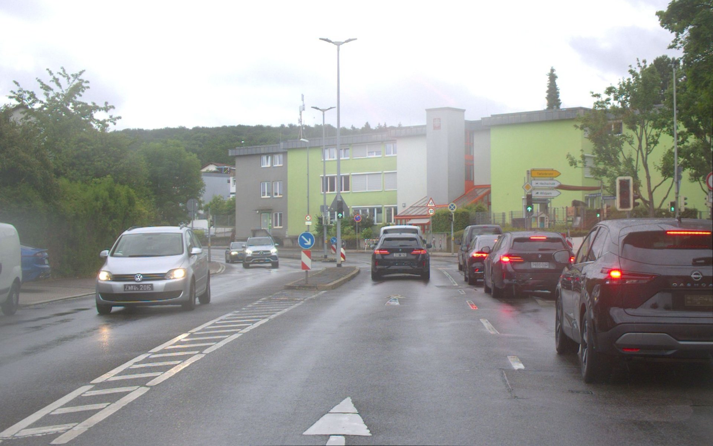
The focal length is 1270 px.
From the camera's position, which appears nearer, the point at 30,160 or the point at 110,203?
the point at 30,160

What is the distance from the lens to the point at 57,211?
121 ft

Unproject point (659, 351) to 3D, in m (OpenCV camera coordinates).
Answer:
(2.71, 1.17, 11.29)

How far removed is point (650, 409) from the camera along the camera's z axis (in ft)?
37.0

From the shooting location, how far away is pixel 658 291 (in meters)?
11.4

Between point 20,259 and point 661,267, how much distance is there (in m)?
14.8

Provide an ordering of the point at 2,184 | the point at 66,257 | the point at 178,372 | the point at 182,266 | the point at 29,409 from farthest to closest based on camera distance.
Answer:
1. the point at 66,257
2. the point at 2,184
3. the point at 182,266
4. the point at 178,372
5. the point at 29,409

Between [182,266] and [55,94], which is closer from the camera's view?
[182,266]

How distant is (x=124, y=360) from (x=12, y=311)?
11787 mm

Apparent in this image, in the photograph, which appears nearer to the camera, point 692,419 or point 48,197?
point 692,419

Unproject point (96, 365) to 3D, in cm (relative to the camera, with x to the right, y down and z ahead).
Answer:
(-272, 154, 1341)

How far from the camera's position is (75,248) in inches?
1584

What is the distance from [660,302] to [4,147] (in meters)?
27.8

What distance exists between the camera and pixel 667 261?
37.3ft

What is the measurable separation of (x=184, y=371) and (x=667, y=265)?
476 cm

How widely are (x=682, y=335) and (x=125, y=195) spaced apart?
37.6 metres

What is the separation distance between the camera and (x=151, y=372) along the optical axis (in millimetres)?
12489

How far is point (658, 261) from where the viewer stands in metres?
11.4

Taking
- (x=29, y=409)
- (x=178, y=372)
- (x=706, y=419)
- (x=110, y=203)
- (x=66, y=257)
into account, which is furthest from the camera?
(x=110, y=203)

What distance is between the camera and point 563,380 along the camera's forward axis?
1265 cm

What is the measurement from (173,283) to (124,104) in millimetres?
54212

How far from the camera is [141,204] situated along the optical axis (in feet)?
163

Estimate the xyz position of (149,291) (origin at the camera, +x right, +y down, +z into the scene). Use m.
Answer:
(-3.70, 1.31, 22.94)
